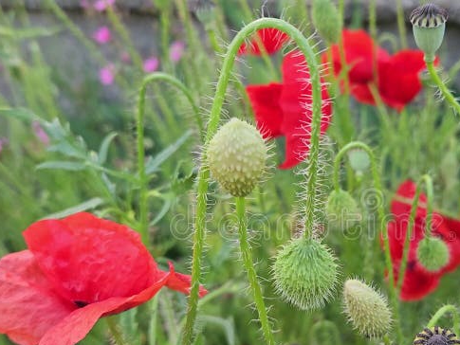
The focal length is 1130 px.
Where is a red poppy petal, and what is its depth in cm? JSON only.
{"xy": [91, 257], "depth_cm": 31.9}
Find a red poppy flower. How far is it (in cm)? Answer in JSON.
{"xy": [71, 282], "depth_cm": 32.5}
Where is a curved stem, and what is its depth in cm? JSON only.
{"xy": [204, 172], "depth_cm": 28.7}
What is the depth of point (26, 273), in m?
0.328
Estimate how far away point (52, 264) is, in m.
0.322
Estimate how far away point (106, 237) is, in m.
0.320
